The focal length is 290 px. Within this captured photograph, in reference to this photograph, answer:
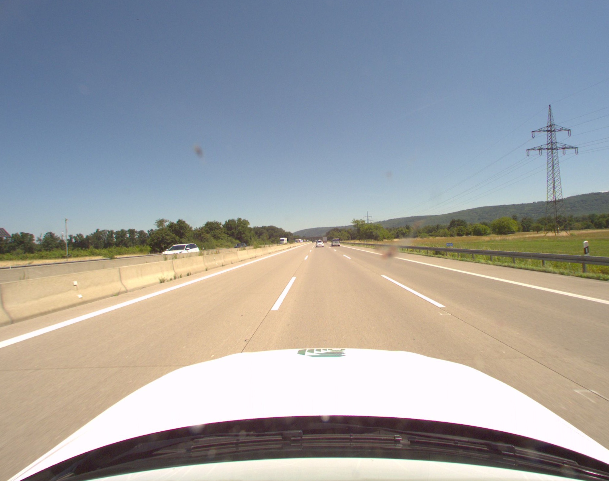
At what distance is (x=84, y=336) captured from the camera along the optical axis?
5.22 metres

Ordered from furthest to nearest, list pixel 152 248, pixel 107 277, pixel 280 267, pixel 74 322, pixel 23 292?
1. pixel 152 248
2. pixel 280 267
3. pixel 107 277
4. pixel 23 292
5. pixel 74 322

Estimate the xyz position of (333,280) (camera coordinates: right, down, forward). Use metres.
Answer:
(1.12, 1.49, 11.00)

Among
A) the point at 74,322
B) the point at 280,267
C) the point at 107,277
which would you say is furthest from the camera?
the point at 280,267

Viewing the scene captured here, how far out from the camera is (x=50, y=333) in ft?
17.6

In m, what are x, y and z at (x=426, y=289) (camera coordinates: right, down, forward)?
(3.66, 1.44, 8.61)

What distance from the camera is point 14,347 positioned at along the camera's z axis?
15.5 feet

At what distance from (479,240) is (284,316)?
76743 millimetres

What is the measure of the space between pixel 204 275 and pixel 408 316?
10929 millimetres

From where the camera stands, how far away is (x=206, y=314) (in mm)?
6408

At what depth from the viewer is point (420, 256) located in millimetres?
24405

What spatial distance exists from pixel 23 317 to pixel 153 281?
496cm

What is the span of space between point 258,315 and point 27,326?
14.5 feet

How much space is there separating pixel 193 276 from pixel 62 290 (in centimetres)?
641

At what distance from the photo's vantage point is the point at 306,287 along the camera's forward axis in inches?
378

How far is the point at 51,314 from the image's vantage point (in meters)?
6.99

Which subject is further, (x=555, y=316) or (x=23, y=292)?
(x=23, y=292)

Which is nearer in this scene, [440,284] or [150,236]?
[440,284]

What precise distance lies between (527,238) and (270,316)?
77545 mm

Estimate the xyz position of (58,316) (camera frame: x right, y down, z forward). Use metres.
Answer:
(-5.35, 1.65, 6.72)

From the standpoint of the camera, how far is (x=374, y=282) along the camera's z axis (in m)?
10.3

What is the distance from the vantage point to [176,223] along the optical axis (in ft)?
242

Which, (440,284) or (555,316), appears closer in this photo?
(555,316)
